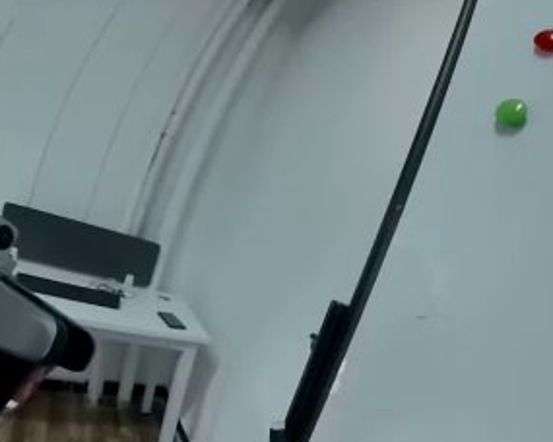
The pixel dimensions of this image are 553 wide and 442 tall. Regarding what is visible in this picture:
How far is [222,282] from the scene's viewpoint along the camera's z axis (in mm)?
1413

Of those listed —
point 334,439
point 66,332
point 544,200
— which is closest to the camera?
point 66,332

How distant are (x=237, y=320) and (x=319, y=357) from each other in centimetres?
95.0

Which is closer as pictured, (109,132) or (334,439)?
(334,439)

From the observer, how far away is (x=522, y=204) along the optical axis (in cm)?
18.8

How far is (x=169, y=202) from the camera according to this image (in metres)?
1.635

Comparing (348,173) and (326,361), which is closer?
(326,361)

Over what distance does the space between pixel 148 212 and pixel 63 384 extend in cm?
109.6

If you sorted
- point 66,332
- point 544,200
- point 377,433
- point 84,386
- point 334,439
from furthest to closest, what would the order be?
point 84,386 > point 334,439 > point 377,433 > point 544,200 > point 66,332

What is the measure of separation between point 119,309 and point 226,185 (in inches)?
36.86

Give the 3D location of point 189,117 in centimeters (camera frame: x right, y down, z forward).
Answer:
(-48.0, -58.0, 167.8)

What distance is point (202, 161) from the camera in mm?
1733

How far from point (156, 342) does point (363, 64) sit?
1.359 metres

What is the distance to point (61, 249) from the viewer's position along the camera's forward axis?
1.303 metres

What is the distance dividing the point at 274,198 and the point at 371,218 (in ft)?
1.840

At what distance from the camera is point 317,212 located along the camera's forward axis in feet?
3.312

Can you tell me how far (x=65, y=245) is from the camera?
1315mm

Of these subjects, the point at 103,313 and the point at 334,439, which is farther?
the point at 103,313

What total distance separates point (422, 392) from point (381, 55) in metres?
1.255

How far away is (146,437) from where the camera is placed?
4.051 feet

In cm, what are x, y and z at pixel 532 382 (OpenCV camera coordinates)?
(17.0, 9.6, 12.7)

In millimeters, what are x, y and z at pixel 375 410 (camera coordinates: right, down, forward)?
(87, 168, 215)

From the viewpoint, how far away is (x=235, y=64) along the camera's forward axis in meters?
1.759
